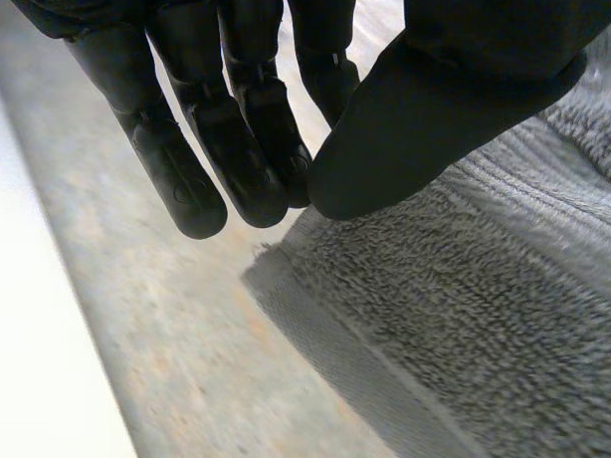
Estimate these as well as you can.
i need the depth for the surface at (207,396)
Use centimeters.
approx. 52.9 centimeters
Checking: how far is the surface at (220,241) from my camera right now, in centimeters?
approx. 61.7 centimeters
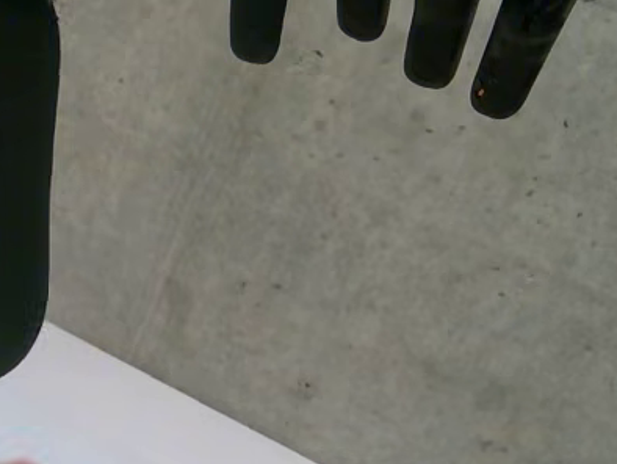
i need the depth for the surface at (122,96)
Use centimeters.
approx. 73.1 centimeters
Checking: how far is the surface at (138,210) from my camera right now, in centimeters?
approx. 73.5 centimeters
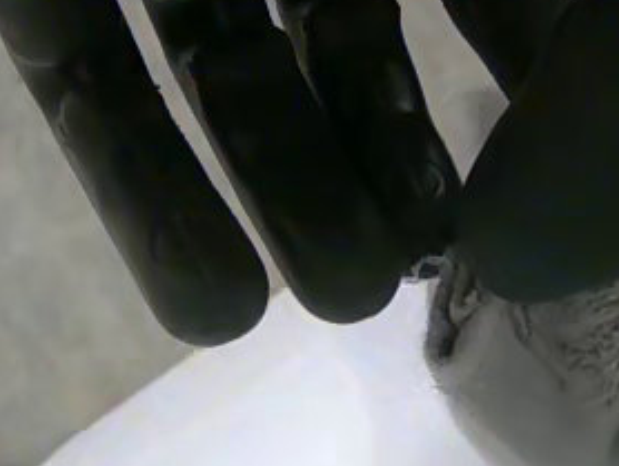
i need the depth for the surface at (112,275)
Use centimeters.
approx. 65.3 centimeters
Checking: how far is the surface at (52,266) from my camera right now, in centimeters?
approx. 64.7 centimeters
